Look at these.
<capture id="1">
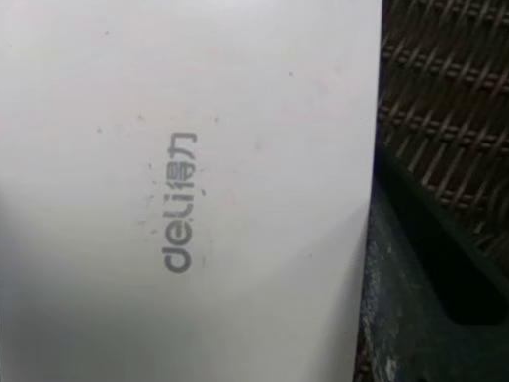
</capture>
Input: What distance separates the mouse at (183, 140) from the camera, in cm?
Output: around 10.6 centimetres
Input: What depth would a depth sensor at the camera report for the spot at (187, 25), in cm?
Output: around 10.3 centimetres
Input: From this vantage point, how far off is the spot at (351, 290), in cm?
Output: around 11.8 centimetres
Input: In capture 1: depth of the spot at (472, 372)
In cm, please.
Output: around 8.9 centimetres
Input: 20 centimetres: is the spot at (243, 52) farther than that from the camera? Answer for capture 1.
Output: no
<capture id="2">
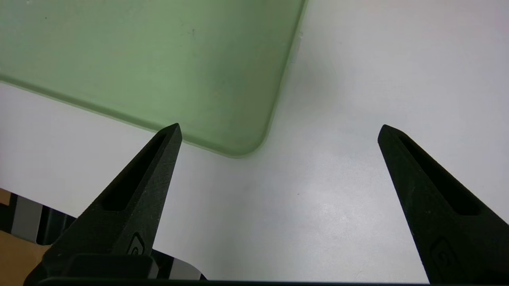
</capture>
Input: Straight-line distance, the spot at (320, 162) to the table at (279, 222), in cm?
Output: around 7.9 centimetres
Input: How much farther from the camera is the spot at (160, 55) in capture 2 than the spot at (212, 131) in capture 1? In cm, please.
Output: 17.4 centimetres
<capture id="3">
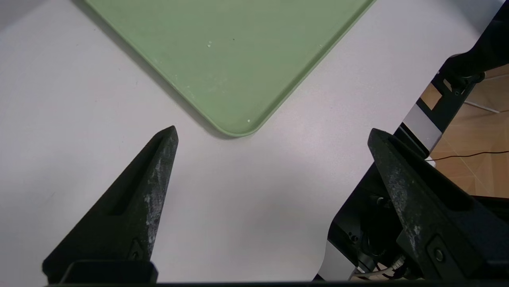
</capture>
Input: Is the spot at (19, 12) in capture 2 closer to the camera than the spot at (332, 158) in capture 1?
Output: no
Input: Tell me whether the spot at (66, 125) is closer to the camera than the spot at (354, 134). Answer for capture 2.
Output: no
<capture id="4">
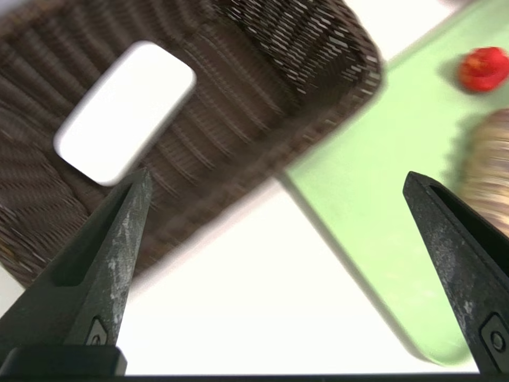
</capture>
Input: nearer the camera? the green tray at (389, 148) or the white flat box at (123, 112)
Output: the white flat box
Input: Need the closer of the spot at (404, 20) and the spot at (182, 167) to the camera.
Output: the spot at (182, 167)
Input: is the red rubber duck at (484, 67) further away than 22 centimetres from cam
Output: yes
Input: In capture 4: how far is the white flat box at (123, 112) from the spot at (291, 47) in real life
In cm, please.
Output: around 16.1 centimetres
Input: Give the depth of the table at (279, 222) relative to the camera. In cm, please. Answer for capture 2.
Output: around 28.0 centimetres
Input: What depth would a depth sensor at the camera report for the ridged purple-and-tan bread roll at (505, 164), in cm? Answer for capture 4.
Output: around 31.3 centimetres
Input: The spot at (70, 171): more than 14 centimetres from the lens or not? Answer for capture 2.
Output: yes
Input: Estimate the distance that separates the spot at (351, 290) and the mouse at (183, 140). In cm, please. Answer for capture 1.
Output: around 4.0 centimetres
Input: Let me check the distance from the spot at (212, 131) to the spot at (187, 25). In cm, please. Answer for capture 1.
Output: around 1.8 centimetres
